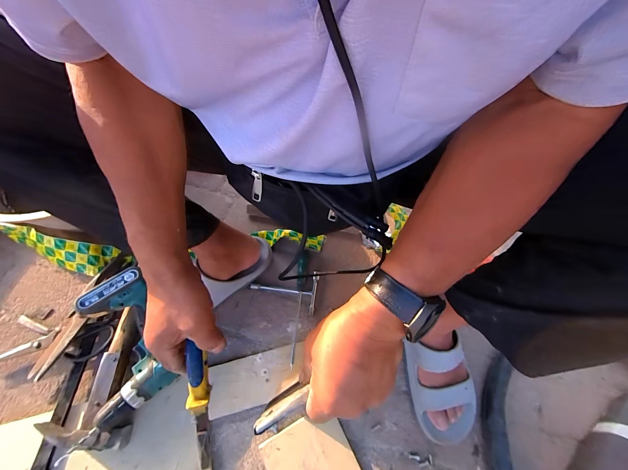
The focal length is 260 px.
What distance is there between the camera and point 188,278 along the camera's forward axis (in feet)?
0.96

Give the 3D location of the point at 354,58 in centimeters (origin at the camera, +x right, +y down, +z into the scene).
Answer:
(2.4, -10.3, 15.4)

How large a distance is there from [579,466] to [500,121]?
2.087ft

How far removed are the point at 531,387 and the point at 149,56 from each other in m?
0.78

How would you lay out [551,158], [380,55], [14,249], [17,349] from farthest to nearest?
[14,249]
[17,349]
[551,158]
[380,55]

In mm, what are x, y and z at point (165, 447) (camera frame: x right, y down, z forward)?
(-247, 354, 439)

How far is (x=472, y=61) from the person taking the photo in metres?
0.14

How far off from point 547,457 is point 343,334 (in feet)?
1.81

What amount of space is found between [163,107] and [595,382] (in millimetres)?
869

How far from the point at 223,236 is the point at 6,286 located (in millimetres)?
489

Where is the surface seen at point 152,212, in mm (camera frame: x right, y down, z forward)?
(-168, -23, 274)

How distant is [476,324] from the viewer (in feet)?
1.29

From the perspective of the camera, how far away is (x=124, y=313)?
502 mm

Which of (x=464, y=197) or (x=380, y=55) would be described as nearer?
(x=380, y=55)

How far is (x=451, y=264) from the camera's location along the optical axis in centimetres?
21.2

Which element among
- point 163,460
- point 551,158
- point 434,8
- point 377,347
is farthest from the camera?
point 163,460

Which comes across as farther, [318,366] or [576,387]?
[576,387]

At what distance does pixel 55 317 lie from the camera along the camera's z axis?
0.52 m

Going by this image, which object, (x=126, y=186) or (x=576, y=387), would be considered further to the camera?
(x=576, y=387)

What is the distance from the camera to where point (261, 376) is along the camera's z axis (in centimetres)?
48.8

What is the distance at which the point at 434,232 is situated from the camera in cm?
21.3

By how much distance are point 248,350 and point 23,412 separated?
1.259 ft

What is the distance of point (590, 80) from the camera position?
0.16m
